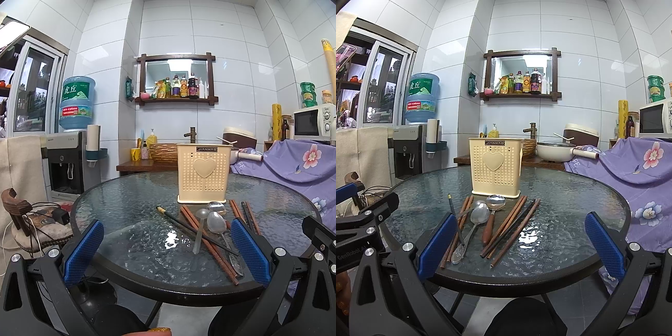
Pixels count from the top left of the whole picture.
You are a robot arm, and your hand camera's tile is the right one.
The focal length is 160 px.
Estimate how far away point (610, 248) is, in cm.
7.1
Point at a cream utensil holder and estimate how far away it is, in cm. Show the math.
Position in the image: (496, 168)
Opposite edges: (471, 166), (520, 168)
Span in the image = √((520 - 471)² + (168 - 166)²) = 49 px
Physical span ≈ 13.4 cm
Distance = focal length · physical span / span in the image = 160 · 13.4 / 49 = 43.8 cm
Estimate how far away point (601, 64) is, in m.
1.214
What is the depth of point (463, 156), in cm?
120.5
